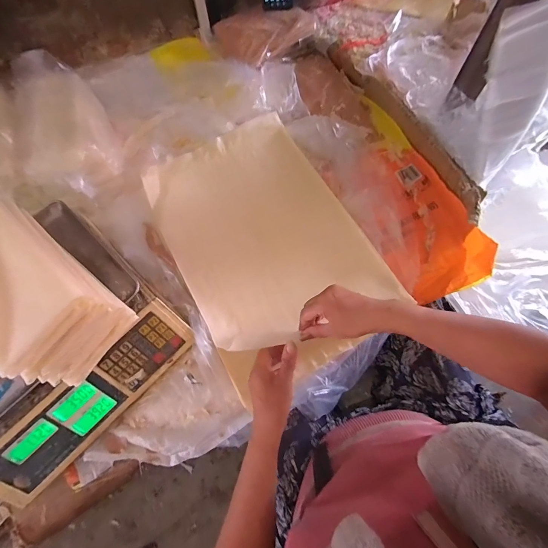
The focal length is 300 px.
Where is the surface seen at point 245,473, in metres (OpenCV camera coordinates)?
(-0.035, 0.243, 0.365)

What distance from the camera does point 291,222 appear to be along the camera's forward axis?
1.920ft

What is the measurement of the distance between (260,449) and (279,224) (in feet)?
1.254

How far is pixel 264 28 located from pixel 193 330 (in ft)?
2.440

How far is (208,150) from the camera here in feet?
2.079

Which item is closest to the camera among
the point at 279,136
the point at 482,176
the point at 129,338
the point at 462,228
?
the point at 129,338

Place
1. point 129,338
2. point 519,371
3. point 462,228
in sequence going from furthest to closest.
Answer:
point 462,228 > point 129,338 > point 519,371

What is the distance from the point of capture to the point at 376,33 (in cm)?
73.9

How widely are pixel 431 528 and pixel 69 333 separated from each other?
0.401 m

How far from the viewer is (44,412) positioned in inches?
16.24

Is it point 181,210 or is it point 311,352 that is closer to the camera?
point 311,352

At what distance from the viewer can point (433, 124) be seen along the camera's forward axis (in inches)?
21.56

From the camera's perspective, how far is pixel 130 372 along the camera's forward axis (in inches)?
17.88

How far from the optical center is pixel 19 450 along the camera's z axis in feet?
1.351

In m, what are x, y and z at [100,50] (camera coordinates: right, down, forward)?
(-0.474, -0.610, 0.818)

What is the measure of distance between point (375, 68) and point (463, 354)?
630 millimetres

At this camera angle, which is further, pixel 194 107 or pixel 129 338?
pixel 194 107

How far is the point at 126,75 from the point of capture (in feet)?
2.374

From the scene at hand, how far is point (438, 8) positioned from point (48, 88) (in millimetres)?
995

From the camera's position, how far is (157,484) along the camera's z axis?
0.842 metres

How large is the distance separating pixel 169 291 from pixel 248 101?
0.442 metres

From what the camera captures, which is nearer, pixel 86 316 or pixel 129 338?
pixel 86 316

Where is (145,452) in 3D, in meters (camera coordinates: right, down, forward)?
(-0.197, 0.274, 0.462)
